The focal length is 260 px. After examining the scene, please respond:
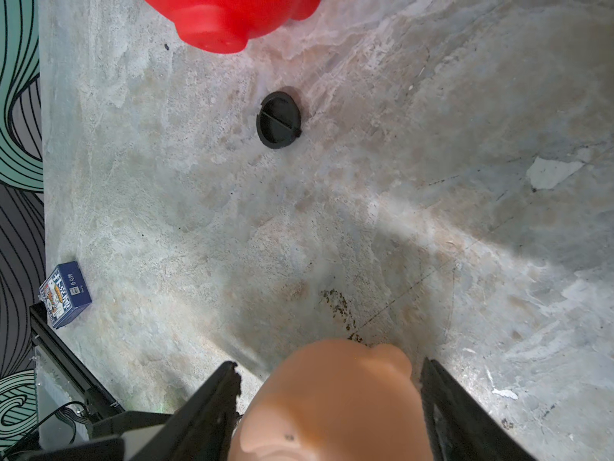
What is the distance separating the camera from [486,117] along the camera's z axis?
5.04 inches

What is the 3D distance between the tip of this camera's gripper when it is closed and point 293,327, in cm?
11.0

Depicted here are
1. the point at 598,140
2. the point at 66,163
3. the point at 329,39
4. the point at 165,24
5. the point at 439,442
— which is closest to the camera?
the point at 439,442

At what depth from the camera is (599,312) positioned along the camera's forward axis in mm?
115

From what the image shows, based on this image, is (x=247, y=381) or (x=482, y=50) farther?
(x=247, y=381)

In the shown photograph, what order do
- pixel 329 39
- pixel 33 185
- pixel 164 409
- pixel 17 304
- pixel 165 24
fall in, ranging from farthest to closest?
1. pixel 17 304
2. pixel 33 185
3. pixel 164 409
4. pixel 165 24
5. pixel 329 39

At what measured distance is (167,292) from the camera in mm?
274

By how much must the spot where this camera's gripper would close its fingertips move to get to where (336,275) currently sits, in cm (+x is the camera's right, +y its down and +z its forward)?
(1.4, -2.1, 8.4)

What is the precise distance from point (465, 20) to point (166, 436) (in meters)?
0.199

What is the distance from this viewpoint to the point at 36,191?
17.25 inches

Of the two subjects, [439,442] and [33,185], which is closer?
[439,442]

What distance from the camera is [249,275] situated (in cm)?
21.8

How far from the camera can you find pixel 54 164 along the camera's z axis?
366 mm

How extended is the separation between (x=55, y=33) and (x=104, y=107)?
128 mm

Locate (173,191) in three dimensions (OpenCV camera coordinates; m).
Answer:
(-0.124, -0.034, 0.251)

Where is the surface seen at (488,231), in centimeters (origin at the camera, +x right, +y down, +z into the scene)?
(9.8, 0.1, 13.3)

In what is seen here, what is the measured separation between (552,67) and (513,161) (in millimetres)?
42

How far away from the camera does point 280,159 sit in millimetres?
190

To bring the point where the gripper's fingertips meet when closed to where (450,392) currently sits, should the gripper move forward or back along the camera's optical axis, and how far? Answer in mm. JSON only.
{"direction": "back", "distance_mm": 20}

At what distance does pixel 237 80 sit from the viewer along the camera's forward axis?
20.1 cm

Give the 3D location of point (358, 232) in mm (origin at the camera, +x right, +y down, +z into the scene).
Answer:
(35, 1, 168)

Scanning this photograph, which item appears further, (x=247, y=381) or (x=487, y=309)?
(x=247, y=381)

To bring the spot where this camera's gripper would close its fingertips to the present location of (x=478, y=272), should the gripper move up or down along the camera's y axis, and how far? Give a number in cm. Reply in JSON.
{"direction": "up", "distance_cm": 2.8}

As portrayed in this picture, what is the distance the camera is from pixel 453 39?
5.15 inches

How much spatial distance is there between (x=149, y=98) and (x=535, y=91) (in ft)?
0.978

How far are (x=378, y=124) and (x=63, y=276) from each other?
42.5 cm

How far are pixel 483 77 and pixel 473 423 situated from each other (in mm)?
143
